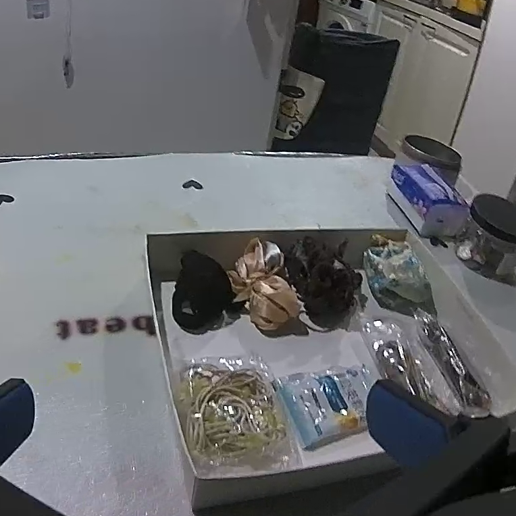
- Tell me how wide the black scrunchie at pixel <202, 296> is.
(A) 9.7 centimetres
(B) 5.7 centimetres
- B
